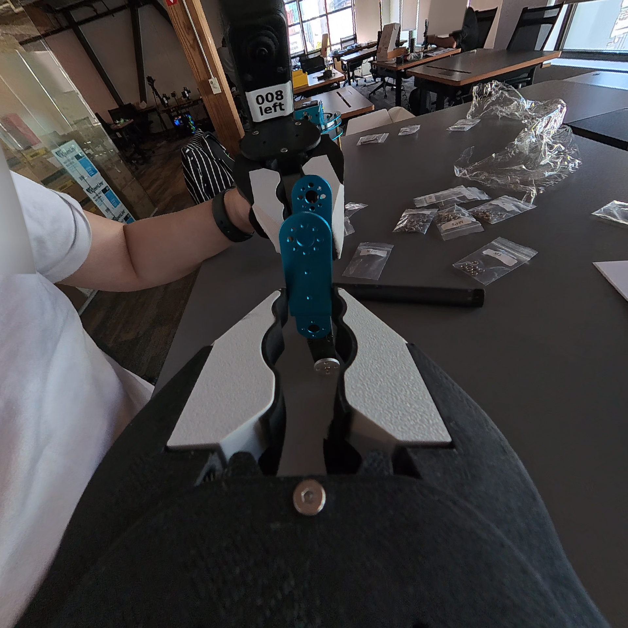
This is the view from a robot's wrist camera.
Farther one, the spot at pixel (264, 124) or the silver disc near (325, 367)?
=> spot at pixel (264, 124)
How far is the black rod near (415, 295) from me, looking through this camera, in m?
=> 0.236
is the spot at pixel (393, 139) further away than 0.3 m from cam
Reply YES or NO.
=> YES
Which one is deeper in the image, the spot at pixel (430, 395) or the spot at pixel (57, 277)?
=> spot at pixel (57, 277)
Quick one: the spot at pixel (500, 181) or the spot at pixel (103, 292), which is farther out from the camera?
=> spot at pixel (103, 292)
